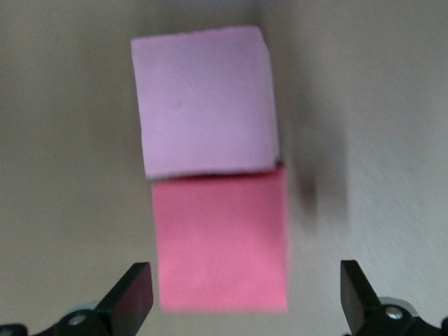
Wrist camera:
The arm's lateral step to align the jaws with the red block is 0.9 centimetres to the left.
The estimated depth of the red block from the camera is 14.4 centimetres.
